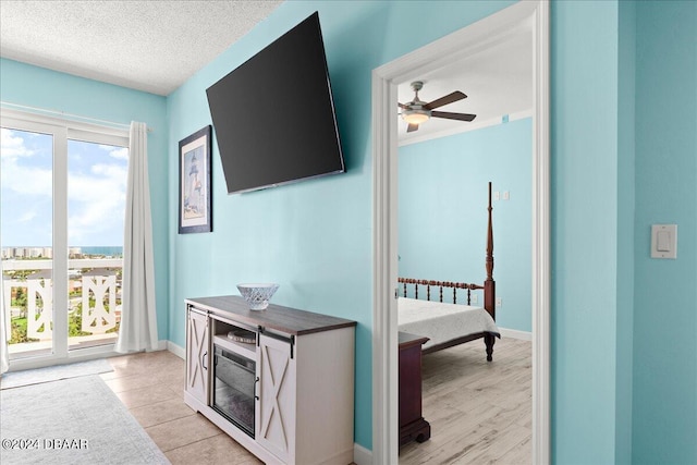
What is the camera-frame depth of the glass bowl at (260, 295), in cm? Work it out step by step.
Edges: (236, 287), (279, 286)
Physical span across the line of sight ≈ 26.1 cm
Span in the image = √((279 − 236)² + (287 − 286)²) = 43 px
Focal length ≈ 420 px
Depth = focal length × physical span / span in the image = 420 × 26.1 / 43 = 254.9 cm
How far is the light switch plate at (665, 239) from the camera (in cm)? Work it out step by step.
Edges: (664, 224), (664, 258)
Physical span across the line of sight ≈ 11.5 cm
Span in the image = 258 − 224 = 34 px
Depth = focal length × physical span / span in the image = 420 × 11.5 / 34 = 142.1 cm
